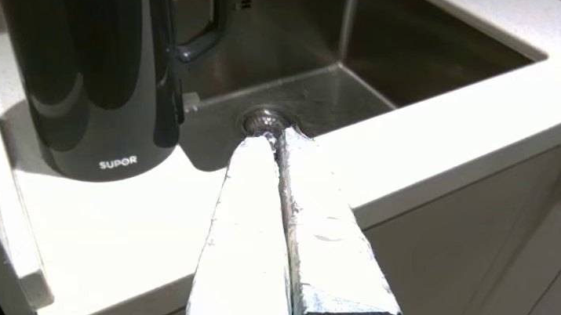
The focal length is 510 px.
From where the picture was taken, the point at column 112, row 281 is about 36.8 centimeters away.
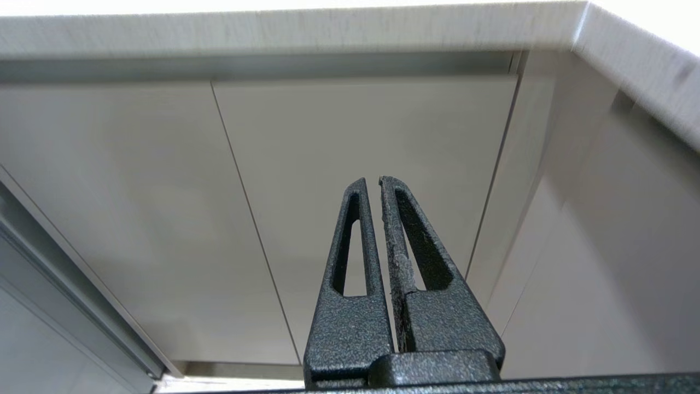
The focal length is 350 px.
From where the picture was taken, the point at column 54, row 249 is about 55.6 centimeters away.
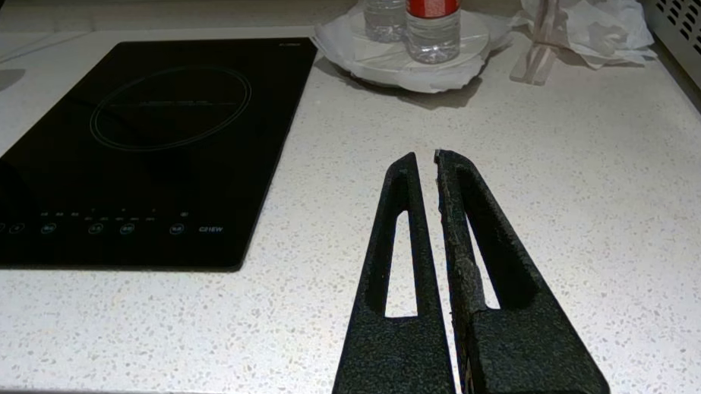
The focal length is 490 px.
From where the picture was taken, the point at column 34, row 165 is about 54.3 centimeters away.
